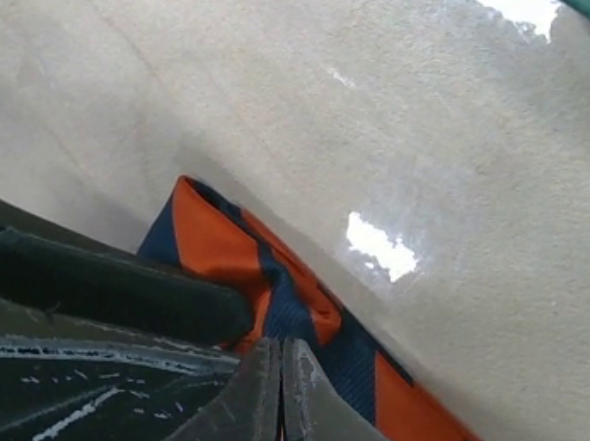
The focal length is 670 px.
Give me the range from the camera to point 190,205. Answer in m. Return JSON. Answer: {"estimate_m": 0.193}
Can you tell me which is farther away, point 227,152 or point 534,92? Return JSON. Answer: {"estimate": "point 227,152"}
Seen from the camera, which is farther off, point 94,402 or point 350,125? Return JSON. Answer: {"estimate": "point 350,125"}
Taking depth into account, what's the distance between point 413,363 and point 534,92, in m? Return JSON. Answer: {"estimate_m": 0.076}
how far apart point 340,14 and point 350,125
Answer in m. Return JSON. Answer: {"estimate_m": 0.030}
